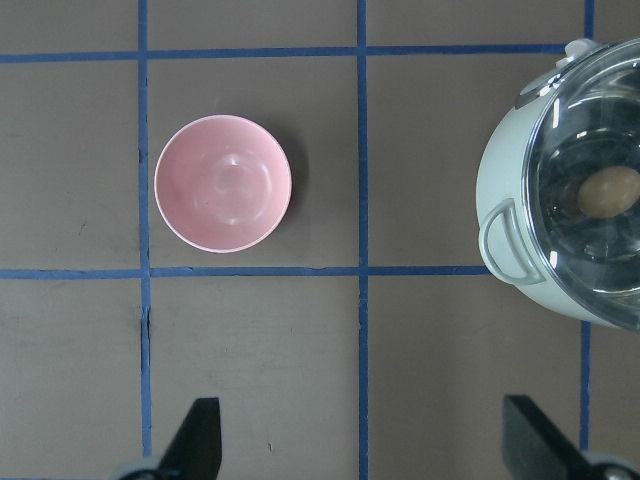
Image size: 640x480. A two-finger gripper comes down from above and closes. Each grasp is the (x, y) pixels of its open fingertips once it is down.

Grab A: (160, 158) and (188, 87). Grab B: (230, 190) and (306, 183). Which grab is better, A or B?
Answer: B

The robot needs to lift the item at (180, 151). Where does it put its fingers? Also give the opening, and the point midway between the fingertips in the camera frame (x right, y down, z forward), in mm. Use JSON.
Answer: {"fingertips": [[230, 188], [260, 118]], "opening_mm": 79, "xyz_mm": [-83, -90, 484]}

